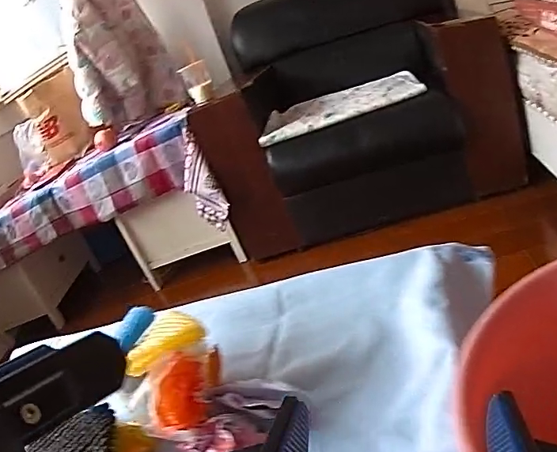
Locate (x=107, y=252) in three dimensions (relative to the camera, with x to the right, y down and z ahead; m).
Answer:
(-0.814, 0.105, 2.215)

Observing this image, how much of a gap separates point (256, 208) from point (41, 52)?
155.5cm

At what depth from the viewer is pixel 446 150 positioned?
51.48 inches

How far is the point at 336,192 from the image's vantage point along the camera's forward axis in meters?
1.405

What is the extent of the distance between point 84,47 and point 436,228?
4.473 ft

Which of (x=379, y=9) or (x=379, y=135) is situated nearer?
(x=379, y=135)

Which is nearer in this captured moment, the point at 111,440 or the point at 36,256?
the point at 111,440

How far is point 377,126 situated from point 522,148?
0.436 m

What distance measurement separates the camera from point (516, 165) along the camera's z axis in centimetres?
130.8

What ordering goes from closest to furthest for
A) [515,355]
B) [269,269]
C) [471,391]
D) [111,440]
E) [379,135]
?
1. [471,391]
2. [515,355]
3. [111,440]
4. [379,135]
5. [269,269]

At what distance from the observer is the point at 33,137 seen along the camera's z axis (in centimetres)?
184.2

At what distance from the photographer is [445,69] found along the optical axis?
1.228 metres

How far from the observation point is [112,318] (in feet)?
5.659

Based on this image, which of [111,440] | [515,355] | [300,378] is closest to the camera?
[515,355]

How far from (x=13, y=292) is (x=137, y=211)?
0.726 m

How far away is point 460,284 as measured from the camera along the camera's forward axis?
1.093ft

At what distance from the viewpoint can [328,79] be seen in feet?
5.551

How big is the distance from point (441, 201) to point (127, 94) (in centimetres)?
120.8

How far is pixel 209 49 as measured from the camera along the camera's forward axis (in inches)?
75.05

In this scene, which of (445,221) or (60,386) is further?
(445,221)

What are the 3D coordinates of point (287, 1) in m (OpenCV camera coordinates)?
(-0.005, -0.865, 1.748)

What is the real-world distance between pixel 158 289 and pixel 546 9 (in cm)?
153.8

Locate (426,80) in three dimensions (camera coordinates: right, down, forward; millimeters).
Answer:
(473, -501, 1541)
